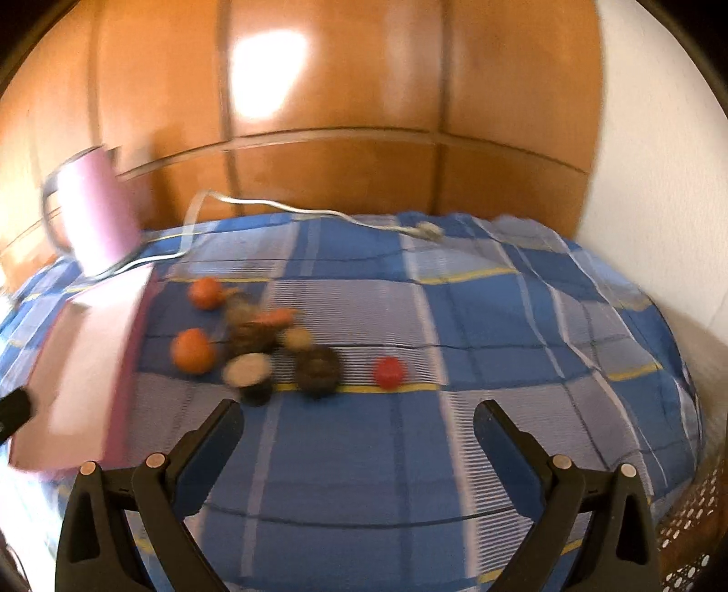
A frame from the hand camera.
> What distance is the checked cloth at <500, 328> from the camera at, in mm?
I'd say 267 mm.
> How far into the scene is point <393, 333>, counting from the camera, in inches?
Approximately 10.3 in.
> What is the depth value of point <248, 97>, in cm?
Point <248, 97> sits about 34.7 cm away.
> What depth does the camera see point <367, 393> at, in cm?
Point <367, 393> sits about 21.1 cm away.
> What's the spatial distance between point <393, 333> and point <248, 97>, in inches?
Looks like 18.2 in.
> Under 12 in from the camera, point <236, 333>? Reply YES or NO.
YES
